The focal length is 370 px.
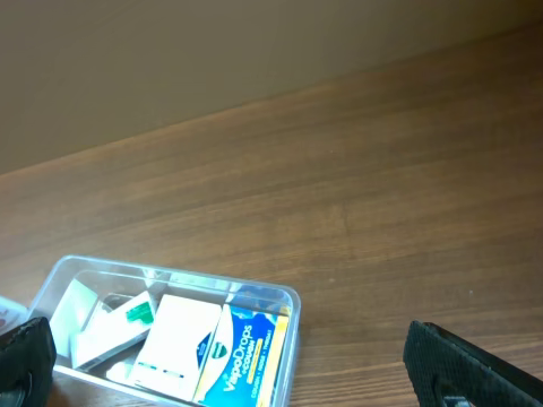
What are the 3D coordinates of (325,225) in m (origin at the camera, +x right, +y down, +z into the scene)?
(0.074, 0.031, 0.524)

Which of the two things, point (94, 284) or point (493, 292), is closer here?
point (493, 292)

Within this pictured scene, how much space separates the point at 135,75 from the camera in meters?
0.641

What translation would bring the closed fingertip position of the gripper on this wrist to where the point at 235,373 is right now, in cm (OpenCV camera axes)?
(-3.0, 14.7, 29.3)

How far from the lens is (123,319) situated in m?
0.454

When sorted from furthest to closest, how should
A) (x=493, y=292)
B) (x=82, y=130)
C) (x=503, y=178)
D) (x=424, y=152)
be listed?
(x=82, y=130) → (x=424, y=152) → (x=503, y=178) → (x=493, y=292)

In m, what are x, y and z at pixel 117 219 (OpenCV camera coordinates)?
(-0.265, 0.028, 0.608)

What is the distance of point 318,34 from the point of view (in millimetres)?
644

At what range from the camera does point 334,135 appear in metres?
0.629

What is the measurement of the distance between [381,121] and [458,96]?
130 millimetres

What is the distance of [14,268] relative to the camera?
0.589 m

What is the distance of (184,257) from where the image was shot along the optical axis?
53.6 centimetres

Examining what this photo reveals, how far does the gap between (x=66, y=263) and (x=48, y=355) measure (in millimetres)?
416

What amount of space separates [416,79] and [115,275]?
59.1 cm

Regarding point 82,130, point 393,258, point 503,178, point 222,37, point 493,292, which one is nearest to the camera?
point 493,292

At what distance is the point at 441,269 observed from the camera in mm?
456

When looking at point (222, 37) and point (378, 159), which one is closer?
point (378, 159)

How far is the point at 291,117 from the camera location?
0.675m

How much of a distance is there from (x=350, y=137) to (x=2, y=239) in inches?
25.69

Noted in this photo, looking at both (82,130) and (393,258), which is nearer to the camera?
(393,258)

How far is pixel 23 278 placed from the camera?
1.872 feet

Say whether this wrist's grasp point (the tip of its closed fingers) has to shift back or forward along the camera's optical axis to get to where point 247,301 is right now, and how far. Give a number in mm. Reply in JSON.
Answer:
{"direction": "forward", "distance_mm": 329}

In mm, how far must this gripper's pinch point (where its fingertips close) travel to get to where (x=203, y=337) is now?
350

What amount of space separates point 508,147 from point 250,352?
45.5cm

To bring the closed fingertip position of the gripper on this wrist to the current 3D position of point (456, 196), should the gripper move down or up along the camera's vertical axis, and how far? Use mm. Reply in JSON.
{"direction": "up", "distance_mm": 44}

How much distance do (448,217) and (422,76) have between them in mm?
304

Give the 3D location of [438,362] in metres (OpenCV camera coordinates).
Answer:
(0.037, 0.035, 0.085)
